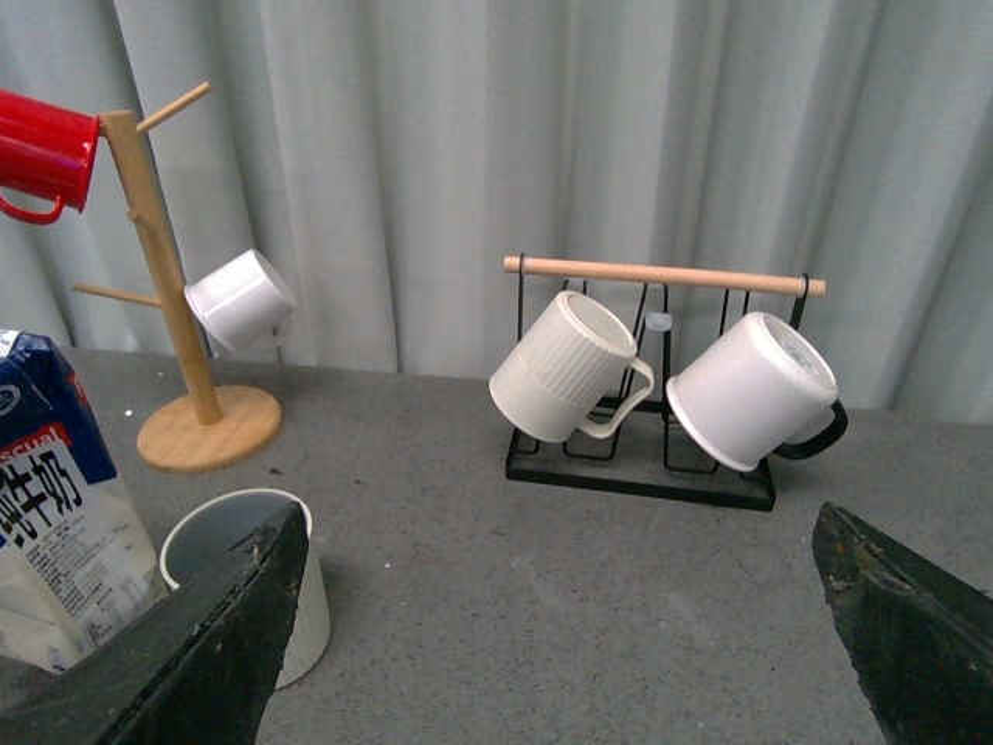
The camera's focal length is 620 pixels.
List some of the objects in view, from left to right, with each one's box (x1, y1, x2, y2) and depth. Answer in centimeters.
red mug: [0, 88, 99, 225]; 41.3 cm
milk carton: [0, 329, 164, 672]; 32.1 cm
wooden mug tree: [74, 82, 282, 472]; 59.2 cm
white mug: [158, 487, 330, 689]; 37.7 cm
white mug: [185, 250, 298, 352]; 52.2 cm
white mug: [489, 290, 655, 442]; 46.5 cm
black dish rack: [504, 255, 813, 512]; 56.4 cm
white mug: [666, 312, 847, 472]; 42.5 cm

